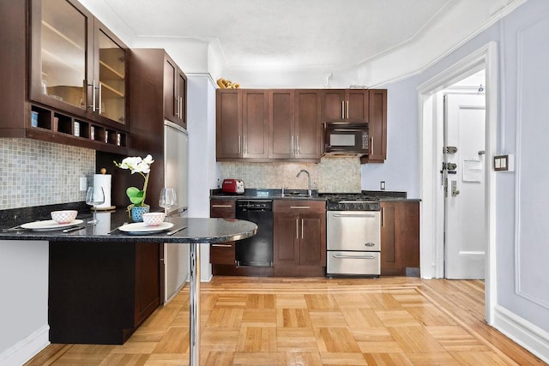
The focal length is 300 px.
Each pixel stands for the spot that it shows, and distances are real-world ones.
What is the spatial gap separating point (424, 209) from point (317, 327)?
1.96m

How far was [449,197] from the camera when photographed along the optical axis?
341cm

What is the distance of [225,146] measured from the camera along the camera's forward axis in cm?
382

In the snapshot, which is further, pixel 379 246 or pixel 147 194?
pixel 379 246

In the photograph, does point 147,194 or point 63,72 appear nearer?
point 63,72

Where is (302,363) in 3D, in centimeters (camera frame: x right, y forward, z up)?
(17, 183, -109)

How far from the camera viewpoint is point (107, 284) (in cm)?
203

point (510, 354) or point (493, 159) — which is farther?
point (493, 159)

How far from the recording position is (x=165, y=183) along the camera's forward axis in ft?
8.76

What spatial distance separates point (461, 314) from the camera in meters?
2.54

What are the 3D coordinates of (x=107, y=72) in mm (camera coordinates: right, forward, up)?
(-1265, 2301, 839)

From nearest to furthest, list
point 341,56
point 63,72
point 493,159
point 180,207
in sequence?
point 63,72, point 493,159, point 180,207, point 341,56

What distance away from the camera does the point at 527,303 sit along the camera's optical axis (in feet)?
6.69

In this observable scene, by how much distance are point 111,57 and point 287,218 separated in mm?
2288

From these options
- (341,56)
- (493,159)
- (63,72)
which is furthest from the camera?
(341,56)

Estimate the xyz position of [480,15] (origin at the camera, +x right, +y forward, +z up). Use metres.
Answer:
(1.68, 2.47, 1.36)

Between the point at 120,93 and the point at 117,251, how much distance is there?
1318 mm

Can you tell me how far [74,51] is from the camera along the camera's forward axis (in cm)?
188

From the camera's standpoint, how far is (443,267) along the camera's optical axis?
11.3 ft

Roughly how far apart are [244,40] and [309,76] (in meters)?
1.15

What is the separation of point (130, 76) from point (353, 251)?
9.50 feet

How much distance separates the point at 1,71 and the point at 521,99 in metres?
3.09

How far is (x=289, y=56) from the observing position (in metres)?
3.87
